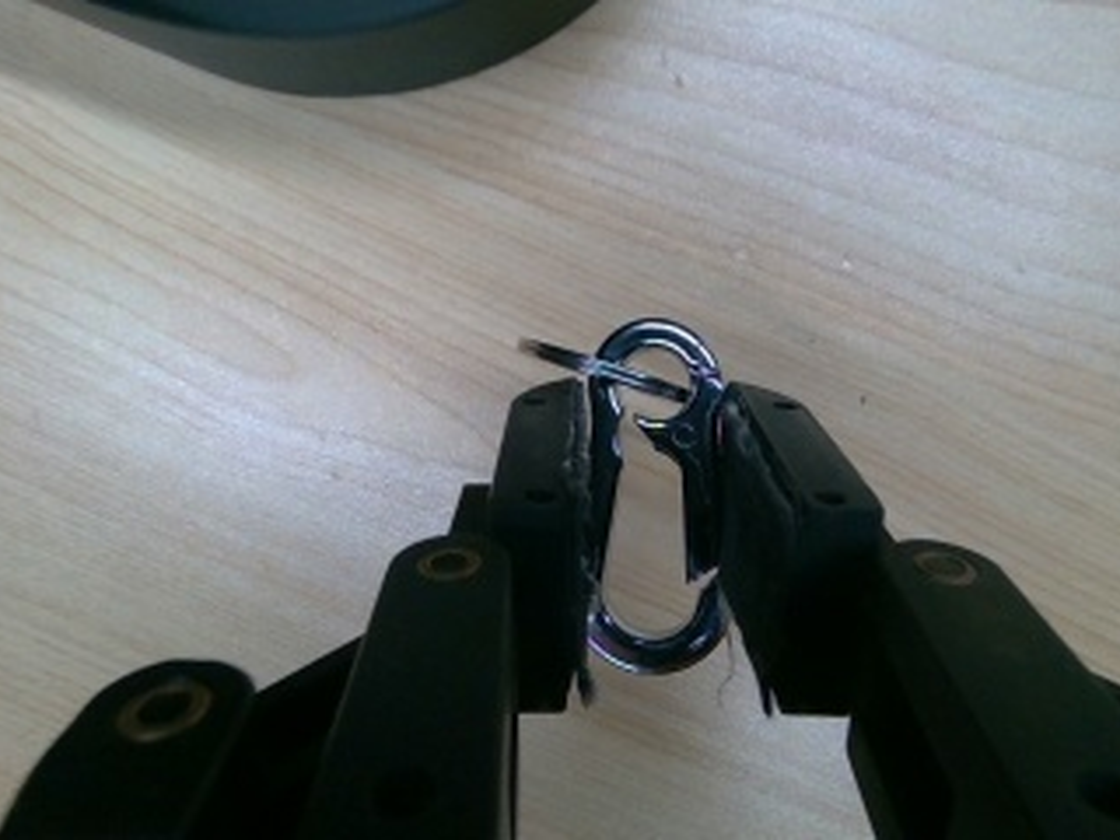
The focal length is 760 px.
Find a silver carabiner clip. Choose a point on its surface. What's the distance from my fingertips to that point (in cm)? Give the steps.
Where the fingertips would meet: pixel (650, 464), depth ≈ 11.2 cm
Silver carabiner clip: pixel (680, 435), depth ≈ 11.5 cm
Forward = object depth - fingertip depth = 11.5 - 11.2 = 0.3 cm
Right of the fingertips ≈ 0.5 cm
Down from the fingertips ≈ -0.4 cm
Distance = √(forward² + right² + down²) = √(0.3² + 0.5² + (-0.4)²) = 0.7 cm
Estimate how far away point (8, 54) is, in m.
0.146
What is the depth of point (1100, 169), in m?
0.141
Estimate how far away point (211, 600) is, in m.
0.156
